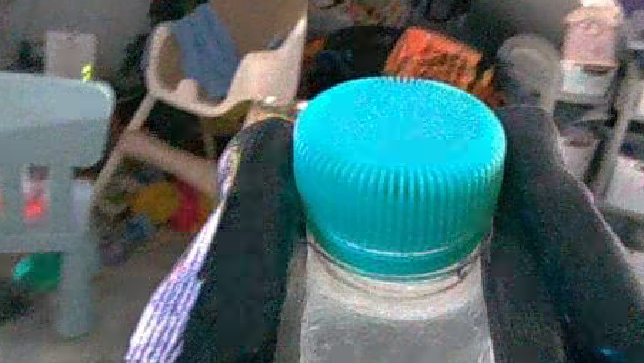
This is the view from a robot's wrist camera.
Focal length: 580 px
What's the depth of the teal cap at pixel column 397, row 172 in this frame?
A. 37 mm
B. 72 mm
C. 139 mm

B.

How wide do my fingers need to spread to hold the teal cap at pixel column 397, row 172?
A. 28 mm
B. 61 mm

A.

